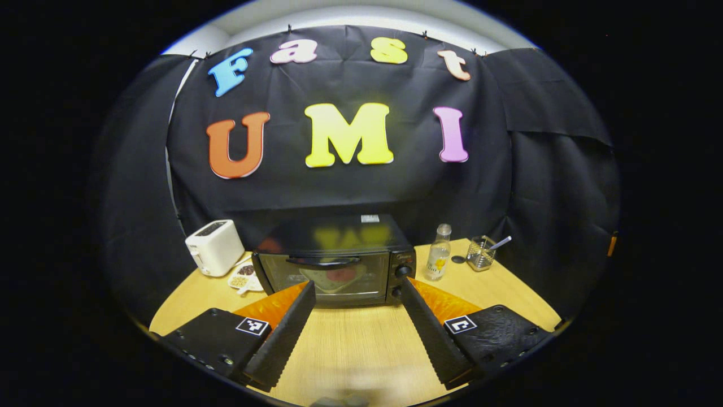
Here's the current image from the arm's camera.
<question>what is distance of the stiff handle at <323, 261> to the camera
Report lengths in centimeters.</question>
<answer>approx. 29.9 centimeters</answer>
<question>What's farther from the viewpoint: the spot at pixel <363, 137> or the spot at pixel <291, 297>?</question>
<answer>the spot at pixel <363, 137></answer>
<question>How far is the spot at pixel <300, 125> from the spot at pixel <363, 137>, in centimeters?</question>
<answer>approx. 25.3 centimeters</answer>
<question>What is the direct line distance between the stiff handle at <323, 261> and the spot at pixel <474, 94>, in centimeters?</question>
<answer>approx. 106.0 centimeters</answer>
<question>How far apart are the spot at pixel <430, 304> and the spot at pixel <291, 297> in real space, point to point, in centimeters?</question>
<answer>approx. 9.9 centimeters</answer>
